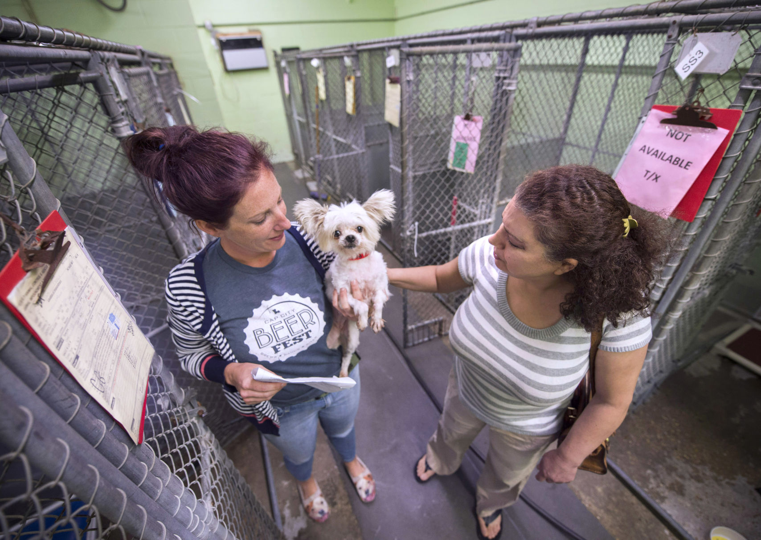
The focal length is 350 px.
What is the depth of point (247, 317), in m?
0.895
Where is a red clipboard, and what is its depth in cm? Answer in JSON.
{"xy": [712, 164], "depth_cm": 94.1}
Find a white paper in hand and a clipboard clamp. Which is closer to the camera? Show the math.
White paper in hand: at (307, 380), depth ≈ 78.2 cm
Clipboard clamp: at (692, 116), depth ≈ 94.9 cm
Comparison: 78.2 < 94.9
Closer: white paper in hand
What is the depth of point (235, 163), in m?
0.763
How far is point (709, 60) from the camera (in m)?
0.935
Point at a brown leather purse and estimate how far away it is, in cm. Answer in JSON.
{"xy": [579, 406], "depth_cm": 99.2}
